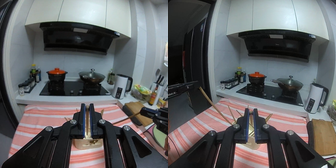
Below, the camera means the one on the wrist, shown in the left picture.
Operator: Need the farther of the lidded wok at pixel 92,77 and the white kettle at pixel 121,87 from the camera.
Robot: the lidded wok
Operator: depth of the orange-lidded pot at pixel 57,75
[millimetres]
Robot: 798mm
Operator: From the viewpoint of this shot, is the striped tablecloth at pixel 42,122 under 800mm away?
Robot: yes
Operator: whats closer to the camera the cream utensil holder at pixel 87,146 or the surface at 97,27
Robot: the cream utensil holder at pixel 87,146
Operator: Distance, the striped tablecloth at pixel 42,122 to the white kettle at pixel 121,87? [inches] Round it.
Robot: 30in
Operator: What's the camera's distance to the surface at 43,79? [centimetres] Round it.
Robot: 111cm
